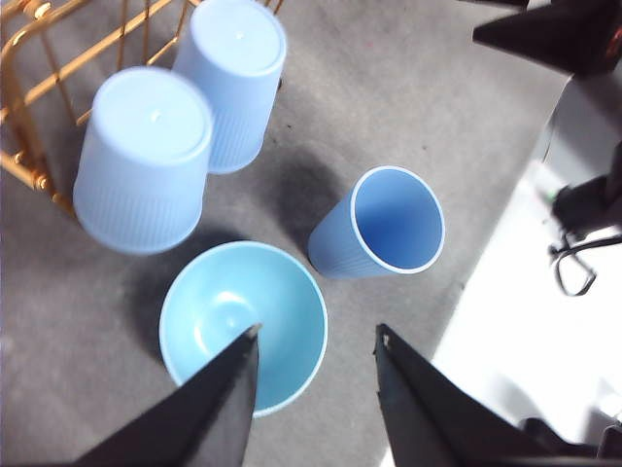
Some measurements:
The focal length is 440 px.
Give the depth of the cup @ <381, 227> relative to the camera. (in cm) approximately 39.3 cm
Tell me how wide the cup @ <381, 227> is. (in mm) approximately 108 mm
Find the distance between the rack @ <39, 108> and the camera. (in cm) approximately 34.7 cm
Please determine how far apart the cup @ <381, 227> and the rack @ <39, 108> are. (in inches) approximately 11.6 in
